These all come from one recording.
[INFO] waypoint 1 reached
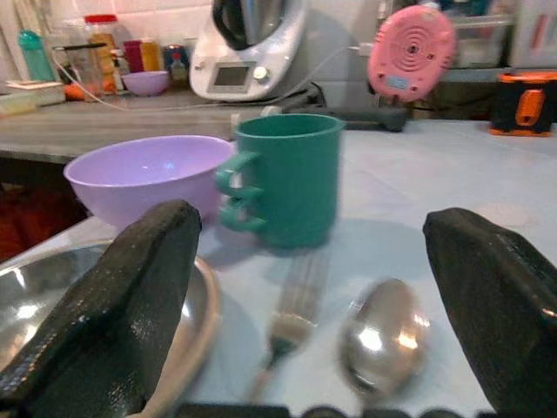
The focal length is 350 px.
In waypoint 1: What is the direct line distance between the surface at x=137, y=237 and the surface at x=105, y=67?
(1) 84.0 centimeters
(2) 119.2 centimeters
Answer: 2
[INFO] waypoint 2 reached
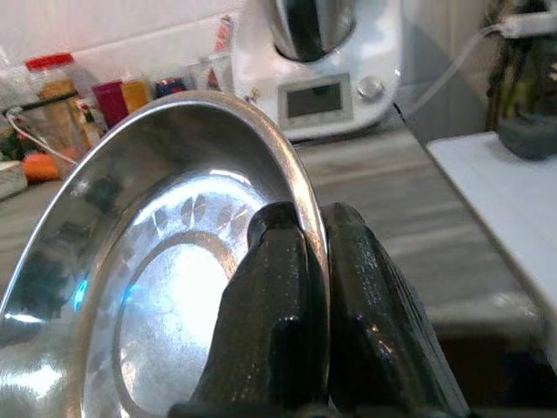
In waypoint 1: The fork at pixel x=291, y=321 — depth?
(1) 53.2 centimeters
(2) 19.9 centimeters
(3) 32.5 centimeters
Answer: 2
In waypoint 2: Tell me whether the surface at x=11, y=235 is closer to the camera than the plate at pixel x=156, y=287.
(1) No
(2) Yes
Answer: 1
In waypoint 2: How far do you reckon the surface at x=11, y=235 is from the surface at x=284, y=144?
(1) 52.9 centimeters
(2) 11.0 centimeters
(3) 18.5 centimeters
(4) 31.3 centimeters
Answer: 1
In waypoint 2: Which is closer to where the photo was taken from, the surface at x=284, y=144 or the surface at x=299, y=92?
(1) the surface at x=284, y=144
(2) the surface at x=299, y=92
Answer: 1
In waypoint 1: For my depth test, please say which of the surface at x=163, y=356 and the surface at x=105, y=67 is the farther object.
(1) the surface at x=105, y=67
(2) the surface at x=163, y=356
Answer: 1
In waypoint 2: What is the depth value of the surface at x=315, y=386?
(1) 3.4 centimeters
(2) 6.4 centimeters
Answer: 2
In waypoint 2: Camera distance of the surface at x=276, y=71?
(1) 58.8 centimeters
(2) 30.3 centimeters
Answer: 1
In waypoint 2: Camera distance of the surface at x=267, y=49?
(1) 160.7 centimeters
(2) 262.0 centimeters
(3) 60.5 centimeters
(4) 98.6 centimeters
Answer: 3
